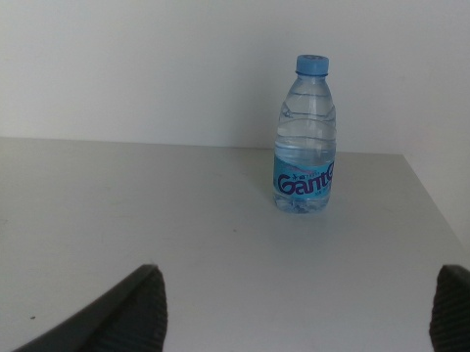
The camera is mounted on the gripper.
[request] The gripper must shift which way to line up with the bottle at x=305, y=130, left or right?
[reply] right
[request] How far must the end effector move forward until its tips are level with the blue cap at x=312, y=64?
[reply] 36.9 centimeters
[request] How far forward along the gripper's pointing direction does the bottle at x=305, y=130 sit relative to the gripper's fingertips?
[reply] 35.6 centimeters
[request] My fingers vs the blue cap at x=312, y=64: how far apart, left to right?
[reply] 2.7 centimeters to the right
